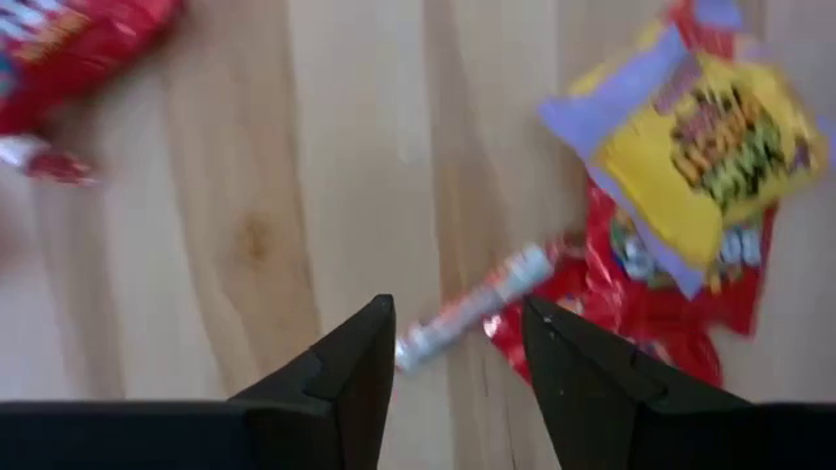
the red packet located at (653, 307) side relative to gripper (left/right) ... Right.
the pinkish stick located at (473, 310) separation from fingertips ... 4.6 centimeters.
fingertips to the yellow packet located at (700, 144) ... 9.6 centimeters.
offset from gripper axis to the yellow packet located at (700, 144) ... Right by 7.8 centimeters and up by 3.8 centimeters.
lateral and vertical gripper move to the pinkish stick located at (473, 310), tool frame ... Right by 0.9 centimeters and down by 2.2 centimeters.
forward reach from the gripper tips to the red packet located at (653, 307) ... 3.3 centimeters.
